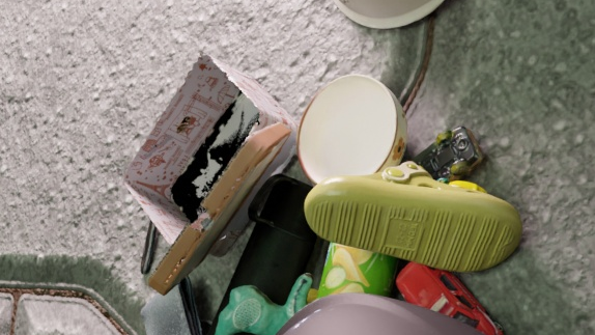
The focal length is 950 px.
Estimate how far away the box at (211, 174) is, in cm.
96.7
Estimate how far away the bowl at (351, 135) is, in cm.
92.0
